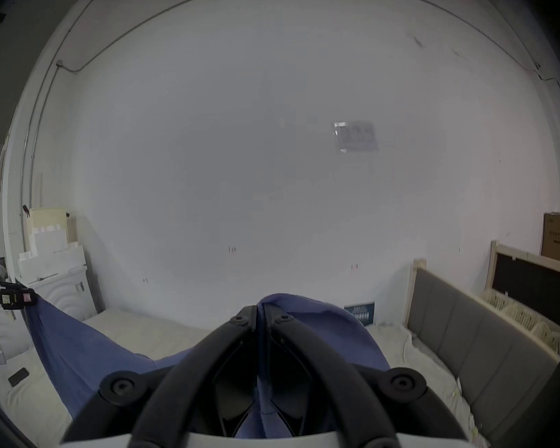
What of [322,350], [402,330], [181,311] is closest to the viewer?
[322,350]

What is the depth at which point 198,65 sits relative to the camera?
881mm

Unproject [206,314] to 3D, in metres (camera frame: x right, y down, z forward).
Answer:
(-0.419, 0.534, 1.001)

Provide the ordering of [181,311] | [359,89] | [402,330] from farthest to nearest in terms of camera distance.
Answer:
[181,311] → [359,89] → [402,330]

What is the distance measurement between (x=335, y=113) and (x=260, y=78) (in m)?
0.456

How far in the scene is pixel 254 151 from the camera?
0.915m

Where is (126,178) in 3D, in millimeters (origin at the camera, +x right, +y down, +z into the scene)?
(-1001, -303, 985)

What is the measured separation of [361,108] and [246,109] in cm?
60.7

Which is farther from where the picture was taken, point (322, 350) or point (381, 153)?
point (381, 153)

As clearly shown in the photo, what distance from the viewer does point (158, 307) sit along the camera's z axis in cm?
103.4

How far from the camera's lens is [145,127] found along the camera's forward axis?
94.5 cm

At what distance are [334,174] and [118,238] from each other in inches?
56.14

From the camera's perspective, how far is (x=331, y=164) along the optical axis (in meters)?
0.894

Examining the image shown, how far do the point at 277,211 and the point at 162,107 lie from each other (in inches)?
38.68

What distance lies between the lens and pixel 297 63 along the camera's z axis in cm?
84.5

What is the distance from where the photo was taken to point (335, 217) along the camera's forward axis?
0.915m

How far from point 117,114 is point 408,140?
6.405 ft

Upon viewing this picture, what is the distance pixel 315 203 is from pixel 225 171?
47.9 cm

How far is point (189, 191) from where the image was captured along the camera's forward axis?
0.958m

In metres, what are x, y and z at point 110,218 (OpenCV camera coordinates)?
(-1.194, -0.037, 1.023)

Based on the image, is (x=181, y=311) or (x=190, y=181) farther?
(x=181, y=311)

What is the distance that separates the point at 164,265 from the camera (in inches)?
39.61

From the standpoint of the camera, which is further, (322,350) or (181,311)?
(181,311)
